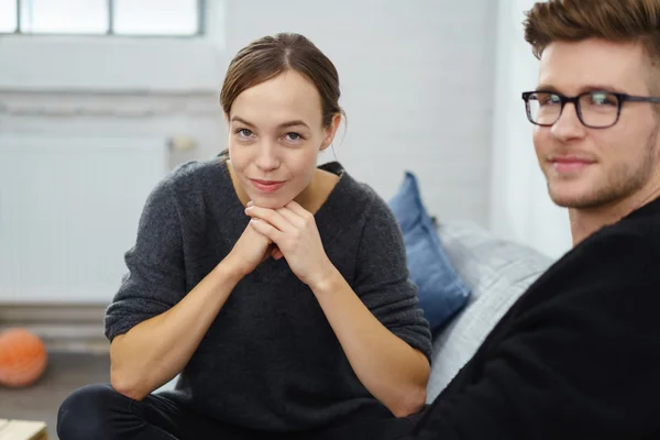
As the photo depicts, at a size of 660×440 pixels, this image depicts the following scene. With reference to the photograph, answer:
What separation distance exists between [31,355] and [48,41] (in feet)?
4.02

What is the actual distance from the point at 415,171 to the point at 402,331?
183 centimetres

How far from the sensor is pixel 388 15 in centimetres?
329

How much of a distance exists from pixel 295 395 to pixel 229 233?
1.07ft

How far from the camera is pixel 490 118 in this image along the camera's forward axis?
331 centimetres

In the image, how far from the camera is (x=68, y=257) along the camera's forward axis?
11.1ft

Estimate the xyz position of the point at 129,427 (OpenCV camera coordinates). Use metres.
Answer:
(-0.34, 0.35, 1.46)

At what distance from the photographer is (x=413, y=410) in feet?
5.02

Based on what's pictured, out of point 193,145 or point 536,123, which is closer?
point 536,123

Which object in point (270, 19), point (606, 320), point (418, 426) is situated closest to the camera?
point (606, 320)

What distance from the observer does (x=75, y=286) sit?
11.1 ft

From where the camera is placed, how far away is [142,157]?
10.9 ft

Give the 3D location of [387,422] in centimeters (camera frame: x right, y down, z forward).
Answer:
(10, 35, 151)

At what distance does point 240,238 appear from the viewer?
4.99 ft

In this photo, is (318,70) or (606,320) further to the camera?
(318,70)

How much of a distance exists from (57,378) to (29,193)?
28.4 inches

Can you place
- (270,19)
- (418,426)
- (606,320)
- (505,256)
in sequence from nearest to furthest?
(606,320)
(418,426)
(505,256)
(270,19)

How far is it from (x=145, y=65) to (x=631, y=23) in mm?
2646

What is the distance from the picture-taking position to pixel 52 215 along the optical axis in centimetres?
337

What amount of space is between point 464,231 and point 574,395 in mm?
1657

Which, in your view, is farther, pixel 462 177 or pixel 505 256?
pixel 462 177

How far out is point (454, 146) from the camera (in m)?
3.32

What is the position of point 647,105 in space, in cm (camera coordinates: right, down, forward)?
(37, -13, 101)
